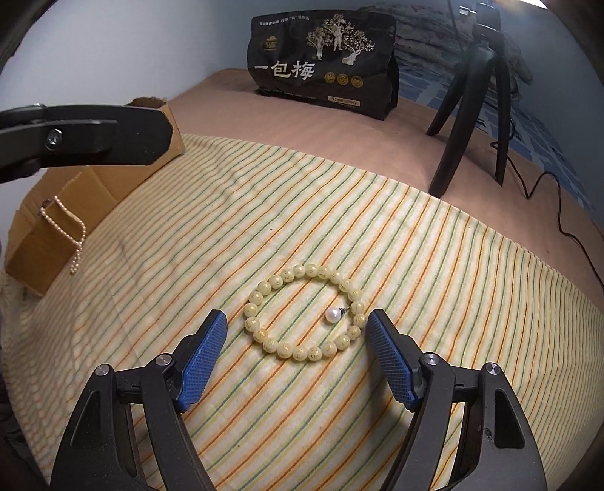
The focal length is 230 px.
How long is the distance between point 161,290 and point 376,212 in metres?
0.154

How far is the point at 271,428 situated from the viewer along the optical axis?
86 millimetres

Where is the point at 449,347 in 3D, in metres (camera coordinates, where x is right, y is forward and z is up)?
(0.083, 0.099, -0.052)

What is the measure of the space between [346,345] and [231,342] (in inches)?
2.31

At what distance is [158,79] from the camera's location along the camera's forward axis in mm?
332

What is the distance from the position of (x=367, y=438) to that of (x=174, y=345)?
112 mm

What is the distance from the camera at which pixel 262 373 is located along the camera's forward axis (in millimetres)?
102

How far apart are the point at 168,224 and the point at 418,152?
0.831ft

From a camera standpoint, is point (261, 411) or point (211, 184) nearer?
point (261, 411)

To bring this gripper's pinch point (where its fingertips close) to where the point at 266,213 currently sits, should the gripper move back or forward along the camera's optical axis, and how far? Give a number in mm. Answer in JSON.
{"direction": "forward", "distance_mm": 33}

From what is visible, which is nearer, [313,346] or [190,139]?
[313,346]

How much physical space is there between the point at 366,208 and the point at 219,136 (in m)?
0.195

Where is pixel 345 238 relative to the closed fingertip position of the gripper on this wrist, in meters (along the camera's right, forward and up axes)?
(0.030, 0.015, 0.045)

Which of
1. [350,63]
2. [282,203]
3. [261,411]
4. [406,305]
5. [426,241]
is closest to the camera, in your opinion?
[261,411]

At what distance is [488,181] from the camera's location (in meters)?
0.184

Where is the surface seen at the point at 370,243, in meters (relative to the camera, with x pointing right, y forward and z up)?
(0.046, 0.141, 0.005)

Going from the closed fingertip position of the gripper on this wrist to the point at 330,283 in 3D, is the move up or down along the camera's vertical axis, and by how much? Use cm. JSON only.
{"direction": "up", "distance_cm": 1.9}

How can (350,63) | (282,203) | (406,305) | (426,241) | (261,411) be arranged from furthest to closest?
1. (350,63)
2. (282,203)
3. (426,241)
4. (406,305)
5. (261,411)

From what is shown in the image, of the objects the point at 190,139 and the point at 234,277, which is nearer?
the point at 234,277

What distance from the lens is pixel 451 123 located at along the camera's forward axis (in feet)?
0.849

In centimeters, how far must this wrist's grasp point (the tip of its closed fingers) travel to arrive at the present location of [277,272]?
2.8

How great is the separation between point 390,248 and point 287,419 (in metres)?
0.113

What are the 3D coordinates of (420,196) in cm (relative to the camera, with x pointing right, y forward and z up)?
(9.7, 16.0, 4.3)

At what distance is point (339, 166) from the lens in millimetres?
185

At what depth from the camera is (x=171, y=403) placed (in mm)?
51

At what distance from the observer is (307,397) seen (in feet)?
0.309

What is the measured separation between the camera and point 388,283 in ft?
0.411
